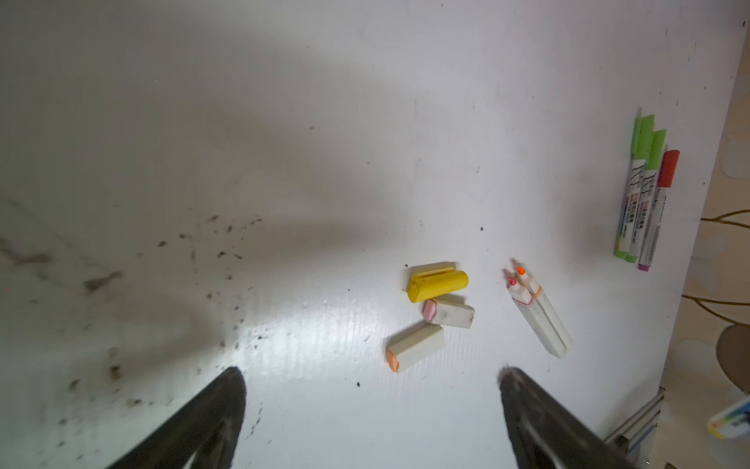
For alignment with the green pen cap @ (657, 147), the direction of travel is right.
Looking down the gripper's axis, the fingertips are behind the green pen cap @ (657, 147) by 23.4 centimeters.
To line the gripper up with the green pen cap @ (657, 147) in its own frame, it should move 31.9 centimeters right and 3.8 centimeters up.
